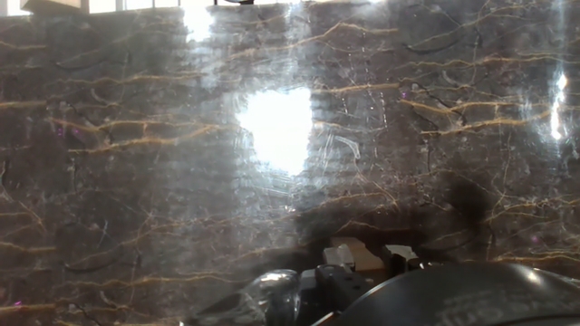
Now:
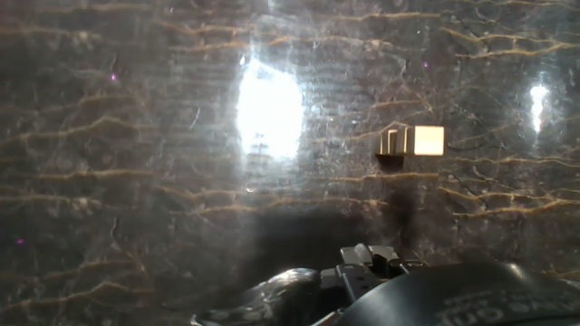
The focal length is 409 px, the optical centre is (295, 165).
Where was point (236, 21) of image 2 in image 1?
[146, 112]
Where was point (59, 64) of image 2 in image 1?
out of view
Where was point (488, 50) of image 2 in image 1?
[465, 124]
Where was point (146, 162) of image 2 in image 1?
[46, 292]
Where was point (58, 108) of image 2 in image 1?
out of view
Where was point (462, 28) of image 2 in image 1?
[429, 99]
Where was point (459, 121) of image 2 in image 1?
[433, 216]
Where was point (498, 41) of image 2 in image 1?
[477, 111]
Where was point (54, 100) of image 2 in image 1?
out of view
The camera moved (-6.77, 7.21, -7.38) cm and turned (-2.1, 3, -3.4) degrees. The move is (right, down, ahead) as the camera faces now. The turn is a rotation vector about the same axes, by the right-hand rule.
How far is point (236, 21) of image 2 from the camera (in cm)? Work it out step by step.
Match in image 1: (146, 112)
Lens distortion: small
With the camera's turn undone = (146, 112) rotated by (2.1, -3, 3.4) degrees = (124, 86)
Parallax in x = 124 - 236 = -112 px
Pixels from centre = 124 - 295 = -171 px
Depth = (focal length * move right - pixels from centre * move ahead) / parallax = (409 * (-6.77) - (-171) * (-7.38)) / (-112) = (-2768.93 - 1261.98) / (-112) = -4030.91 / (-112) = 36.0 cm
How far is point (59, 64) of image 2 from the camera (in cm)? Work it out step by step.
Match in image 1: out of view, so can't triangulate
Depth by eye ~ 35.8 cm
